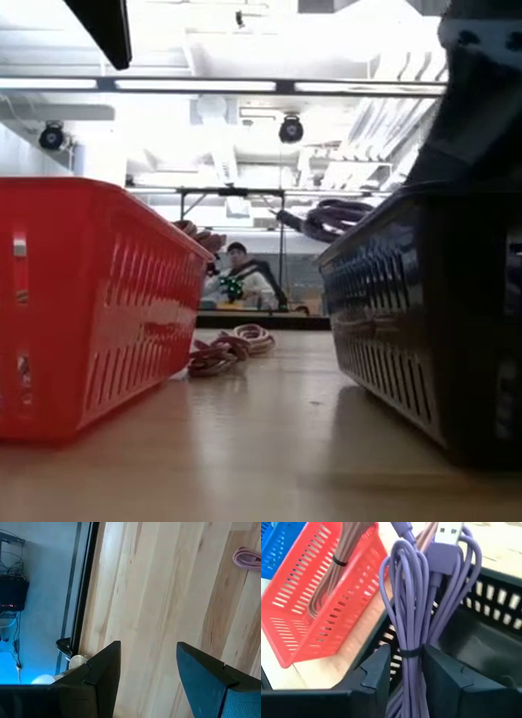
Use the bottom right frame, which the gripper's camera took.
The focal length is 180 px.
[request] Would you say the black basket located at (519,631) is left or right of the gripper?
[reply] Right.
